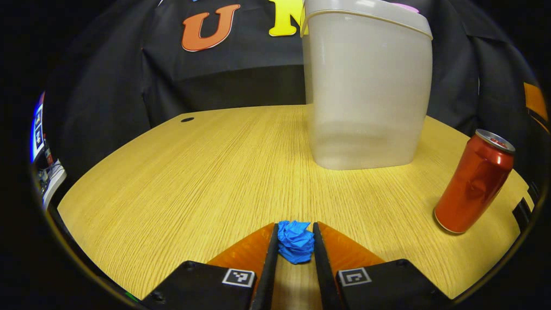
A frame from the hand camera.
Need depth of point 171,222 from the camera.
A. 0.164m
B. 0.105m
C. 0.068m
A.
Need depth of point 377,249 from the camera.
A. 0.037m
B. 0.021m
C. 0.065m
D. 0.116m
D.
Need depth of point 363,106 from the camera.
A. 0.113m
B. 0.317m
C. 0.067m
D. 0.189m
D.
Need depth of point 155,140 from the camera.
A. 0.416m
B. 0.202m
A.
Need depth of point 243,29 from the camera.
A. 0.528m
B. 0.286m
A.
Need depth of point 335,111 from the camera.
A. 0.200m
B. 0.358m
A.
